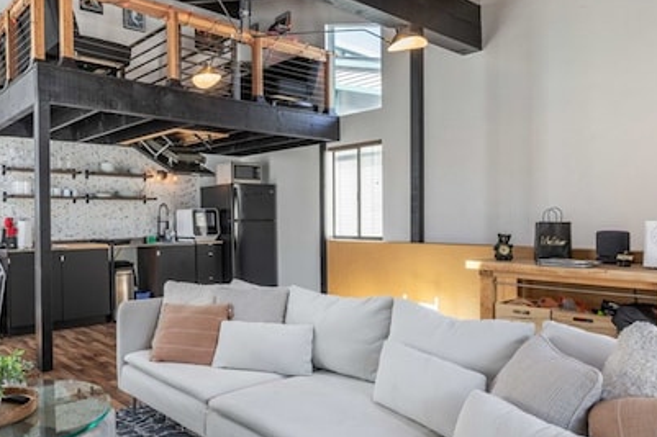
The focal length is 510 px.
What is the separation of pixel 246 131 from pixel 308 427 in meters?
4.30

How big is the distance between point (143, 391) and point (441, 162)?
409 centimetres

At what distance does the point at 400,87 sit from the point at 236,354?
4.28 m

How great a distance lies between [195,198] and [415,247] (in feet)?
12.3

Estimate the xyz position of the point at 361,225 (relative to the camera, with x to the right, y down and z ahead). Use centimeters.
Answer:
(39, 9, 670)

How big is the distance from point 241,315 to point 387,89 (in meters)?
4.07

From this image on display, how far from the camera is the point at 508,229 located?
17.7 feet

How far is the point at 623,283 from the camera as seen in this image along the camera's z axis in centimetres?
405

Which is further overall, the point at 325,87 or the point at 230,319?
the point at 325,87

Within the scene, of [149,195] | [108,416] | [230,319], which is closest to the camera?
[108,416]

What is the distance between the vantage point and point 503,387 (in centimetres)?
194

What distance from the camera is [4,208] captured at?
588cm

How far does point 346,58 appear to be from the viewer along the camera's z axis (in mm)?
7002

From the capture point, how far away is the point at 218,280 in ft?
24.5

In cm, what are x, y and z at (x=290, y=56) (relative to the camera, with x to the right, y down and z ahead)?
(-49, -201, 633)

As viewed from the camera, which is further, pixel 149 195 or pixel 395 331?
pixel 149 195

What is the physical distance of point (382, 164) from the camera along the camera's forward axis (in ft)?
21.0

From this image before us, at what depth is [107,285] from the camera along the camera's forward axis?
6020mm

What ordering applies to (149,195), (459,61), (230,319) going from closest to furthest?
(230,319)
(459,61)
(149,195)

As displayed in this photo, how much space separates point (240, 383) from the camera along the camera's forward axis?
2629mm

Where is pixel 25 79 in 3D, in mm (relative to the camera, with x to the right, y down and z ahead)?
(-2602, -1198, 4080)

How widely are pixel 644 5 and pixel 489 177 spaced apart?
186 centimetres
